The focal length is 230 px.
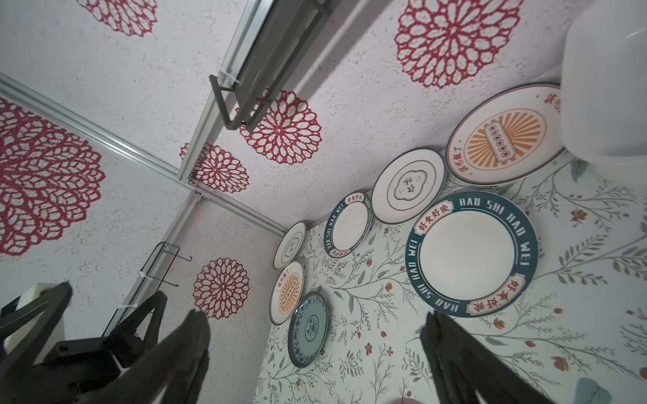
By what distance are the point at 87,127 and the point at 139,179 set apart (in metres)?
0.169

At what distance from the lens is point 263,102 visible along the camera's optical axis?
36.0 centimetres

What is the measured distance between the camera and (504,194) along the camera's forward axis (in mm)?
339

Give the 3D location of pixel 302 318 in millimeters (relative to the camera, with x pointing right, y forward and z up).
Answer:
(-49, 577, -292)

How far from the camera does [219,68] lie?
0.413 metres

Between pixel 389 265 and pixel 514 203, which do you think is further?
pixel 389 265

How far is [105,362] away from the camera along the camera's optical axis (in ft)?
0.817

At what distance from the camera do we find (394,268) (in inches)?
17.11

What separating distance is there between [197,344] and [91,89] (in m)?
0.737

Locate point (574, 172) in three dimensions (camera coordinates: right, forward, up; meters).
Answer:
(0.320, 0.285, 0.028)

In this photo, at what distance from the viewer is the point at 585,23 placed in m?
0.289

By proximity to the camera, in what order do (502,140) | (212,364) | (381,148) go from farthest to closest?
(212,364)
(381,148)
(502,140)

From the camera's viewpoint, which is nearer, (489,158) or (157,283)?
(489,158)

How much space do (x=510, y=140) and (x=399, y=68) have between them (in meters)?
0.214

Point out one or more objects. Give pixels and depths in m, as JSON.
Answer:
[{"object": "green-rimmed plate", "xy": [469, 255], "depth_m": 0.337}]

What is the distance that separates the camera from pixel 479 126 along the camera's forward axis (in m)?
0.421

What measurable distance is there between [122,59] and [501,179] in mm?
739

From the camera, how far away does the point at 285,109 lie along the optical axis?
0.501 meters
